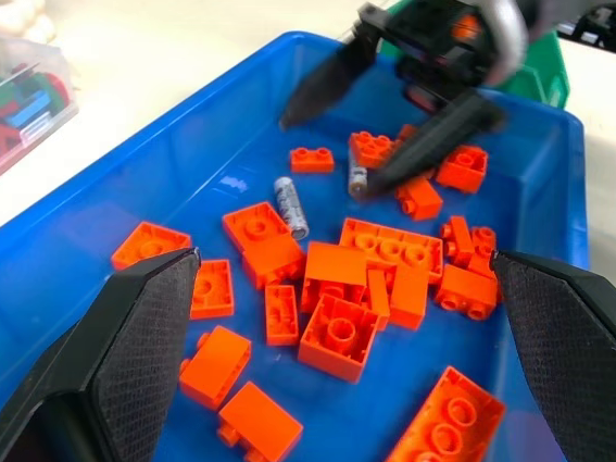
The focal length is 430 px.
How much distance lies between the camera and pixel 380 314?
0.21 m

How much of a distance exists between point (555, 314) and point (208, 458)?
153 mm

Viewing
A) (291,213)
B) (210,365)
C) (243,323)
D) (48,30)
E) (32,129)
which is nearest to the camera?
(210,365)

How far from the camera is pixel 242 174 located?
0.30 metres

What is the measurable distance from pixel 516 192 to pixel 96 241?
0.938ft

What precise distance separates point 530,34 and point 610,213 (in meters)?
0.17

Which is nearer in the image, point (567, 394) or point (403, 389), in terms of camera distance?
point (567, 394)

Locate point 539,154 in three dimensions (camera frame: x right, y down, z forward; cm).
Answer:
(17.3, -5.7, 31.8)

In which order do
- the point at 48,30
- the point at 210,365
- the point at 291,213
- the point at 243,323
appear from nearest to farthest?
the point at 210,365 → the point at 243,323 → the point at 291,213 → the point at 48,30

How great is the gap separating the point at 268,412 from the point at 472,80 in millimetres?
184

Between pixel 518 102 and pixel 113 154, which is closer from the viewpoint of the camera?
pixel 113 154

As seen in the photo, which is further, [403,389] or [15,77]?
[15,77]

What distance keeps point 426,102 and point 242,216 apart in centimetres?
12.2

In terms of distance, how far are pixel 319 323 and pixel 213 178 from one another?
13.6cm

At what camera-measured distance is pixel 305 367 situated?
207 millimetres

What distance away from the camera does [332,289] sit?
21.4cm

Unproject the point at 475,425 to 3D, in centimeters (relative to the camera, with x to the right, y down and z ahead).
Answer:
(7.3, 8.5, 18.5)

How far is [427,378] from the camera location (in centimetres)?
21.0

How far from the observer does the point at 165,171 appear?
9.74 inches

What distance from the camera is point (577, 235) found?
0.21 meters

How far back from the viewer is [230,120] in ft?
0.96

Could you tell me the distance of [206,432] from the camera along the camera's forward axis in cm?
18.3

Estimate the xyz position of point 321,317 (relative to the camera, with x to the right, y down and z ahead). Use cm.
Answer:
(0.6, 4.3, 21.2)
